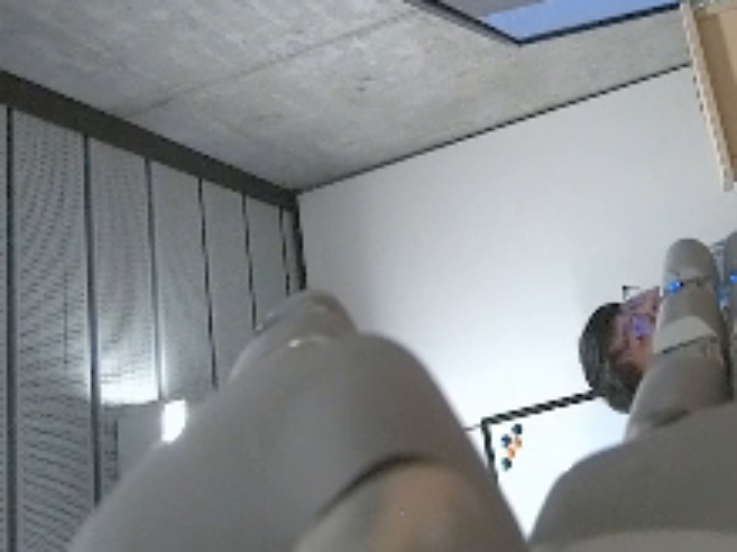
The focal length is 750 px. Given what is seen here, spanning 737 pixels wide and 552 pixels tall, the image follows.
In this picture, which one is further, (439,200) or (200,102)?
(439,200)

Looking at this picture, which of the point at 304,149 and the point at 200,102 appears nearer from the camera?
the point at 200,102

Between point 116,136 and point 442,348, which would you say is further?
point 442,348

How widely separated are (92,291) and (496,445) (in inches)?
41.24

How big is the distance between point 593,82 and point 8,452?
1.72 m

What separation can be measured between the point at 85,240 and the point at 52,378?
1.032 ft

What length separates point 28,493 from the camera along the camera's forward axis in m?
1.76

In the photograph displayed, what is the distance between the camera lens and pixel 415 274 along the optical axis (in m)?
2.53

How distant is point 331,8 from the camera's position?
70.04 inches

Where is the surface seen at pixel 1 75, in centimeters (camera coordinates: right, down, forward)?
(-78.2, -42.5, 192.7)

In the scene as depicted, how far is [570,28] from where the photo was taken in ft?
4.37

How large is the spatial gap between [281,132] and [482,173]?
2.107ft

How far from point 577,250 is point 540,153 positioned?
333 millimetres

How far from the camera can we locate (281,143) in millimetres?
2439

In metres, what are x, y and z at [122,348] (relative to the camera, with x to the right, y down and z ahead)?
(-0.549, 0.148, 2.039)

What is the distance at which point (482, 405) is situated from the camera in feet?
7.73

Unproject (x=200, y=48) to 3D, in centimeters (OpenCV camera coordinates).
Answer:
(-37.4, -50.1, 190.3)

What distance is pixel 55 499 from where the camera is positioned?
1.81 m

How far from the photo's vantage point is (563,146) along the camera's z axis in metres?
2.36

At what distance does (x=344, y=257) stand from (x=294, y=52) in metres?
0.86

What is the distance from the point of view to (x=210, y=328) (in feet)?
7.54
